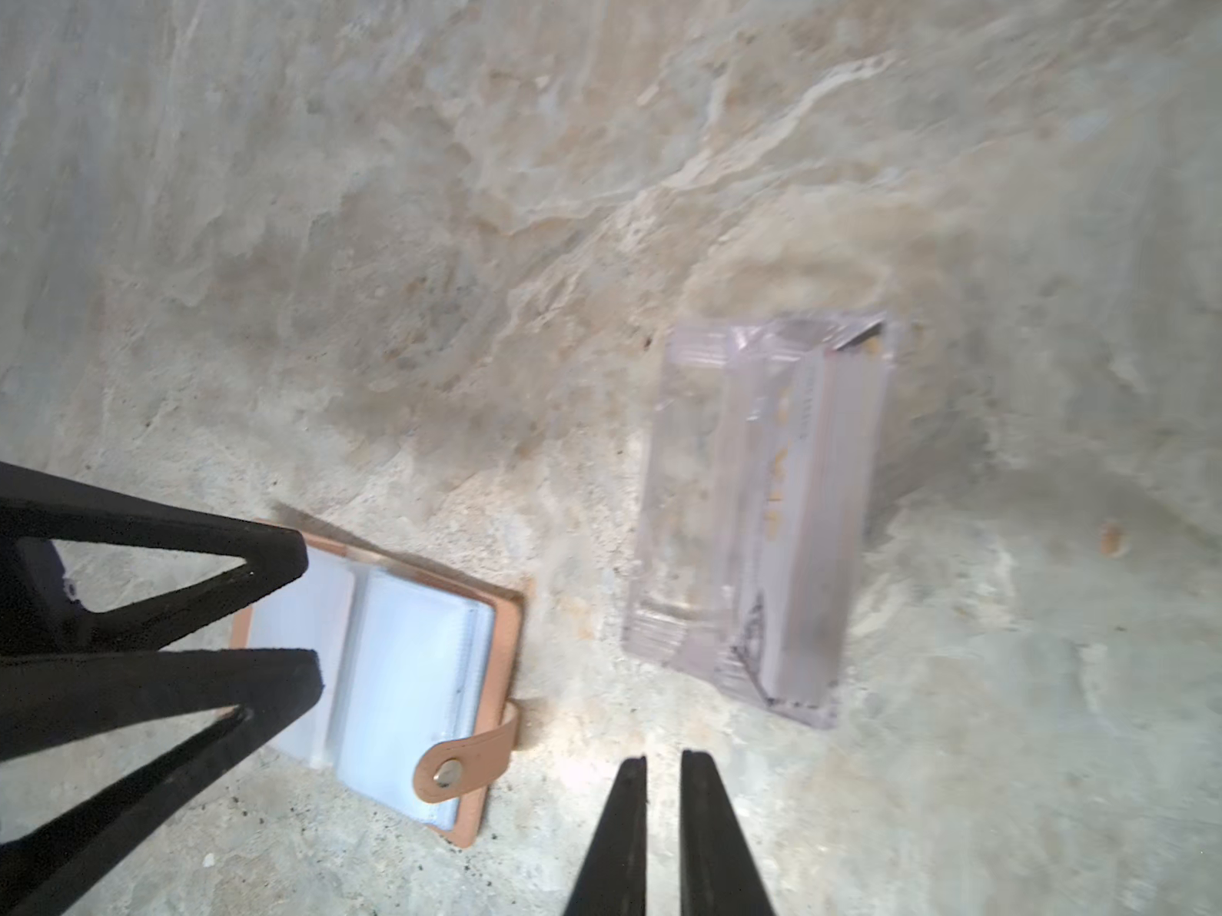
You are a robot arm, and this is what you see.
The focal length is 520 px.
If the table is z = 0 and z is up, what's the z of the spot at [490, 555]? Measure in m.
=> Its height is 0.000 m.
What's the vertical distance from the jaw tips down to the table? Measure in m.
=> The drop is 0.115 m.
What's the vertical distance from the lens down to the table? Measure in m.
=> It's 0.207 m up.
